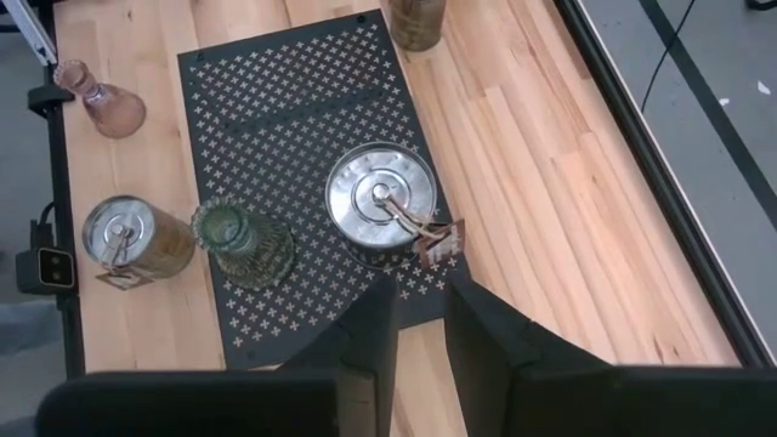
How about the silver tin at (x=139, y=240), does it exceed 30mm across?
Yes.
